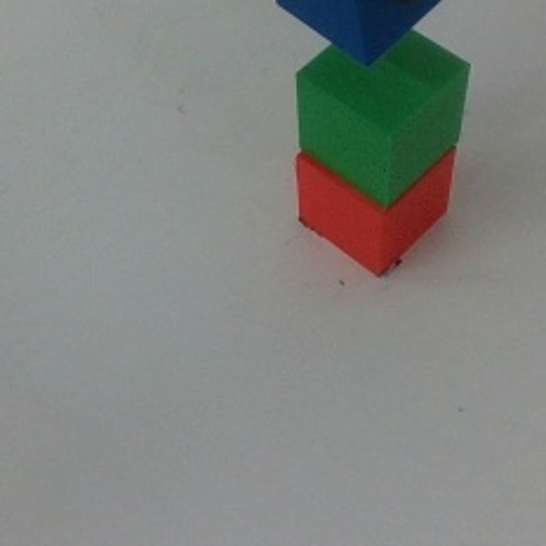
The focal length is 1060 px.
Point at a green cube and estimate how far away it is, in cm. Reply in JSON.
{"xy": [380, 111], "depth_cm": 40.3}
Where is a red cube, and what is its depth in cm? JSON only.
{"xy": [375, 231], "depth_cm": 45.6}
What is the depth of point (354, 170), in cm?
43.9
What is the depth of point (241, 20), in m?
0.571
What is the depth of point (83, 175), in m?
0.522
